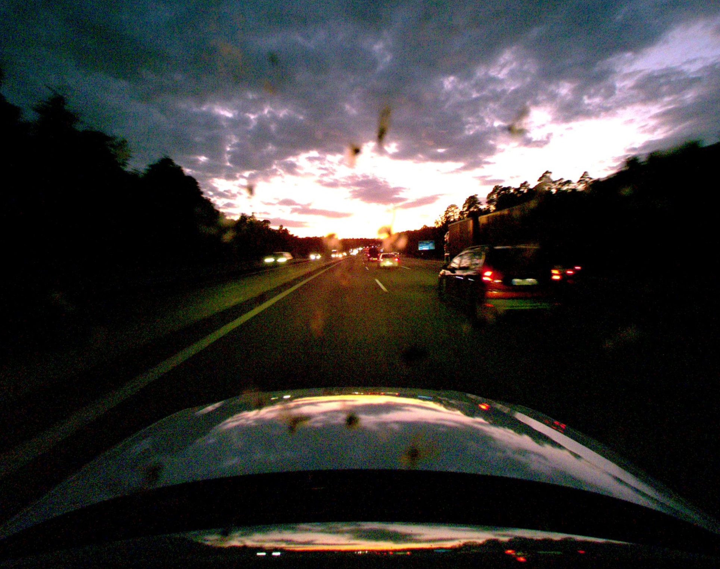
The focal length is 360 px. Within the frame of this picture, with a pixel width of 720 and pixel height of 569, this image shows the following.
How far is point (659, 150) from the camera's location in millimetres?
51775

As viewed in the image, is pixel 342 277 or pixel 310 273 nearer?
pixel 342 277

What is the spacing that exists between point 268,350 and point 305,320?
249 cm

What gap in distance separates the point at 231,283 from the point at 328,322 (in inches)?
173

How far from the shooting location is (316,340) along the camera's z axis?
647 centimetres

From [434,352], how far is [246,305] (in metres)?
7.03

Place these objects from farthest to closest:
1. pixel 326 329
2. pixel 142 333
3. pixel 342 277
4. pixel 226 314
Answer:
pixel 342 277
pixel 226 314
pixel 326 329
pixel 142 333

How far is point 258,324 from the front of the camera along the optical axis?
796 cm

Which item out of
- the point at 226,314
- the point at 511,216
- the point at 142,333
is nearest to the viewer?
the point at 142,333

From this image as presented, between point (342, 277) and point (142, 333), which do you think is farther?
point (342, 277)

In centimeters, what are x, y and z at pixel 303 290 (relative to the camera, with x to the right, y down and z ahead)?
(-243, 23, 1534)

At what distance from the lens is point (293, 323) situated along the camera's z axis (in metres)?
8.17

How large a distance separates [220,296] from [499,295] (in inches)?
284

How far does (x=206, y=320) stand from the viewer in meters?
8.55

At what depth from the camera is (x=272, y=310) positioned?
995 centimetres

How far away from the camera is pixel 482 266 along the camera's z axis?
7.94 meters

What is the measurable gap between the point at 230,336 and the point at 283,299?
5.56 metres

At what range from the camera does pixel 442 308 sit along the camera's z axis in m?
10.0

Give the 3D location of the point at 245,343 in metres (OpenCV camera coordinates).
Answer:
(-1.97, 1.00, 6.25)

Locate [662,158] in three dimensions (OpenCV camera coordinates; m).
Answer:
(38.70, -15.99, 46.48)

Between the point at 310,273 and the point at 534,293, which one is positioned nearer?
the point at 534,293

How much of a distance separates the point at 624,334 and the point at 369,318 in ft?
16.0

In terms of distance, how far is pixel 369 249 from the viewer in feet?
212
